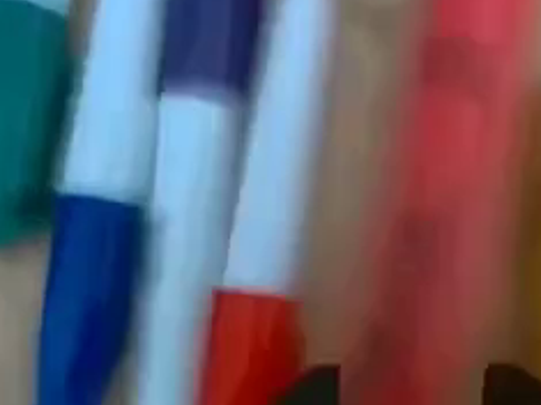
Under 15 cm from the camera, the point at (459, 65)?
Yes.
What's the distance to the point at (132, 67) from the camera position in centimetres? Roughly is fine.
12
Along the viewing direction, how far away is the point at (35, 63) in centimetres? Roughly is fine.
12
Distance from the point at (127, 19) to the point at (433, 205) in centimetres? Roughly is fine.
5
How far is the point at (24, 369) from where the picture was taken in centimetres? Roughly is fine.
11
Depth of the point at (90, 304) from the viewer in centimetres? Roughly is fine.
11
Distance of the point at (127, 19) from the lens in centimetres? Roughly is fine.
12
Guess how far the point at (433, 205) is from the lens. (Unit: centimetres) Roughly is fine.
11
